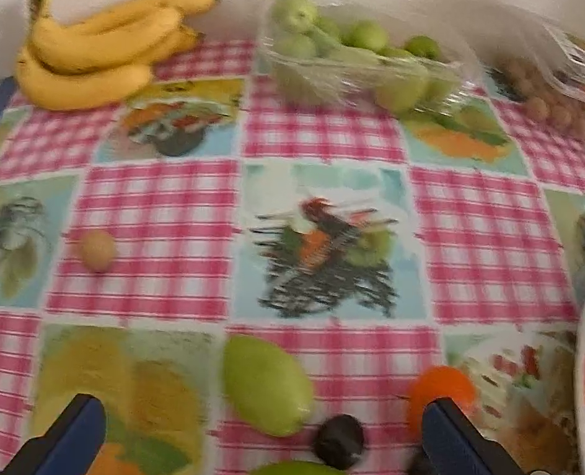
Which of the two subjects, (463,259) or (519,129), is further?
(519,129)

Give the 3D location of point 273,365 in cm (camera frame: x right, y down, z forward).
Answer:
(-0.8, 5.8, 16.4)

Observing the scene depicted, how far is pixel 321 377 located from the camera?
194 mm

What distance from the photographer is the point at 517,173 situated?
282mm

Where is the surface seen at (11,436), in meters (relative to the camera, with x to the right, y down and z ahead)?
(-0.170, 0.116, 0.160)

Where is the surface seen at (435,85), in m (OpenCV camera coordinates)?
(0.117, -0.126, 0.278)

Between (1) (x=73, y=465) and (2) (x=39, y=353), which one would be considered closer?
(1) (x=73, y=465)

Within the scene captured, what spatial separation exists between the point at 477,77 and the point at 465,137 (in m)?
0.055

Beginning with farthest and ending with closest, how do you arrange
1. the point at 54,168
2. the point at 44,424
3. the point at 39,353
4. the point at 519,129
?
the point at 519,129 > the point at 54,168 > the point at 39,353 > the point at 44,424

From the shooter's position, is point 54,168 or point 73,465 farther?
point 54,168

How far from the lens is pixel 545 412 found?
0.180 metres

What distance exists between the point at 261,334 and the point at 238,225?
7.5cm

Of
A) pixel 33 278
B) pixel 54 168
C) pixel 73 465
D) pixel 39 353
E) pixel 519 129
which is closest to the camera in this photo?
pixel 73 465

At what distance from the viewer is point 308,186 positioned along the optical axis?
26.3 centimetres

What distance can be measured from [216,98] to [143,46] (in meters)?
0.086

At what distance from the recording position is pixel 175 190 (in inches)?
10.22

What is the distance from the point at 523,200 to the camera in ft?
0.878

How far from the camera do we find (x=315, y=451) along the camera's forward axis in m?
0.160

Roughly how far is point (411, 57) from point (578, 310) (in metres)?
0.254

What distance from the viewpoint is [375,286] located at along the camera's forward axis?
0.737 feet

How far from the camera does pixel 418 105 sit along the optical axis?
30.1 centimetres

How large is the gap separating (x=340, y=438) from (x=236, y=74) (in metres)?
0.326

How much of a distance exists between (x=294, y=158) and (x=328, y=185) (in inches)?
1.34
